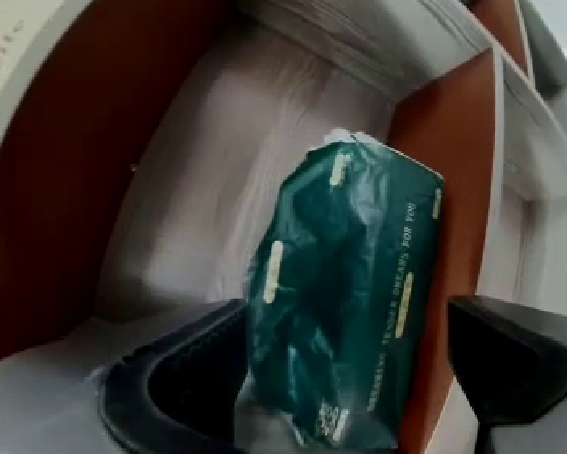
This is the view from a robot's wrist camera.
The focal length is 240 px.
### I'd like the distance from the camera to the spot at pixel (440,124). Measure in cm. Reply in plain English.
15 centimetres, roughly.

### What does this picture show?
A dark green plastic-wrapped package with pale markings lies in a compartment with reddish-brown sides and a greyish wood-grain surface, with black gripper fingers on either side of it.

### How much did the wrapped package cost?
Can't tell from the photo.

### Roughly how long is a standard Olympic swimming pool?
50 metres

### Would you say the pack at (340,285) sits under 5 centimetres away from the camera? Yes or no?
No.

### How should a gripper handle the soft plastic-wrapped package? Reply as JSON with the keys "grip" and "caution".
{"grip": "close gently around the sides of the package", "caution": "avoid squeezing hard or tearing the thin wrapper"}

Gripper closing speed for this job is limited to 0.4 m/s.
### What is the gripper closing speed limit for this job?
0.4 m/s

